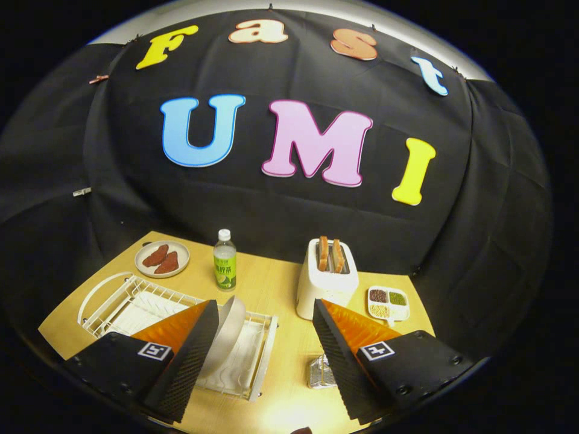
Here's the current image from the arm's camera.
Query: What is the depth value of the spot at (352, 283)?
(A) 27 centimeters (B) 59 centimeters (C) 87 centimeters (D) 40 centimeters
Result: D
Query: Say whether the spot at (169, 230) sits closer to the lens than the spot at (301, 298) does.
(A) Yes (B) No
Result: B
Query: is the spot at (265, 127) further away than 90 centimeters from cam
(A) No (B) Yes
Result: A
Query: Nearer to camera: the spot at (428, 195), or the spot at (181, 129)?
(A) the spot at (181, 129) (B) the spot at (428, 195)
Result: A
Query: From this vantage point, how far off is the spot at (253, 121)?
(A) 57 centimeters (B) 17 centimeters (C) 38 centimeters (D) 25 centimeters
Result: A
